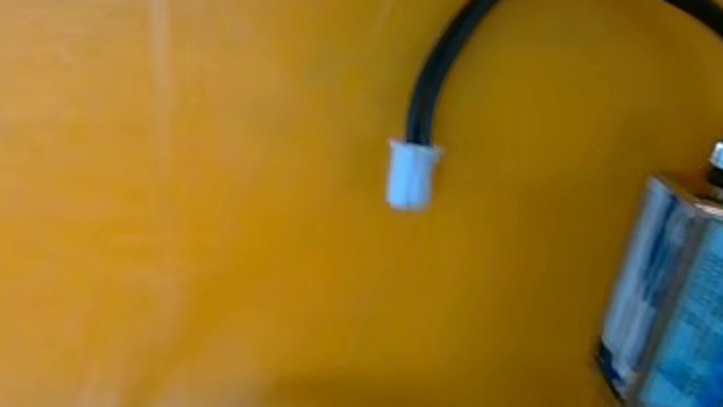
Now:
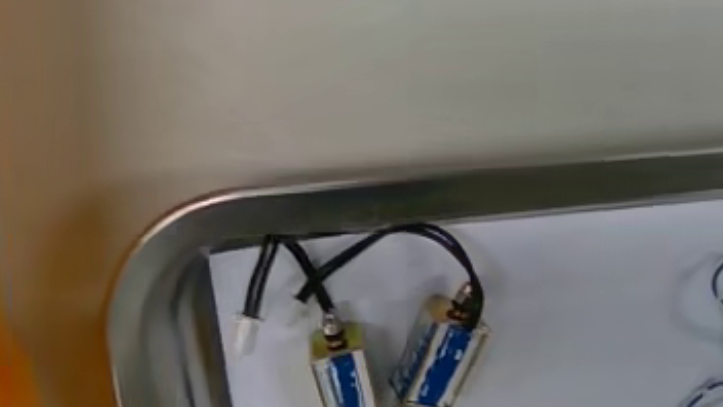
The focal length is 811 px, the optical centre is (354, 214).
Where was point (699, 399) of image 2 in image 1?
out of view
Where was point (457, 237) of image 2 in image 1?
out of view
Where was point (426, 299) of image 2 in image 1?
out of view
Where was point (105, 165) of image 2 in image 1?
out of view
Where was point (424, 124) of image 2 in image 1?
out of view
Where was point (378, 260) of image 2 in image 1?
out of view
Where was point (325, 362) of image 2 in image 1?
out of view
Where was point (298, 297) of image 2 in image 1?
out of view
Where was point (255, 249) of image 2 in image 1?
out of view
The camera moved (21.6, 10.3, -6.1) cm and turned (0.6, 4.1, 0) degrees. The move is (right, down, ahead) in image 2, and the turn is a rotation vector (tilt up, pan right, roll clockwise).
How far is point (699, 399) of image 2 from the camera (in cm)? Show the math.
Same point in image 1: out of view, so can't triangulate
Estimated depth: about 25.0 cm
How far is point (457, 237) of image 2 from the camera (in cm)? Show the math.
Same point in image 1: out of view, so can't triangulate
Estimated depth: about 22.7 cm
